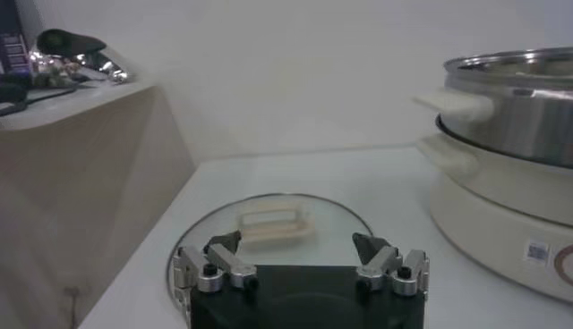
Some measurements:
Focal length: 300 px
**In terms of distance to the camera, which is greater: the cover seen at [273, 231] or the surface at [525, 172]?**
the cover seen at [273, 231]

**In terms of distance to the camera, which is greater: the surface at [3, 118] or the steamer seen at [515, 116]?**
the surface at [3, 118]

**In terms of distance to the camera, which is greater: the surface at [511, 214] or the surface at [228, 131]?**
the surface at [228, 131]

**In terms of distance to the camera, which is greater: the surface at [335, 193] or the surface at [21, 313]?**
the surface at [21, 313]

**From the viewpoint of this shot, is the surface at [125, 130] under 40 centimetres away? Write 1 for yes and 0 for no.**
0

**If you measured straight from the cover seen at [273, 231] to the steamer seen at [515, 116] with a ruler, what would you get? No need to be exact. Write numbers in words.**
twenty-nine centimetres

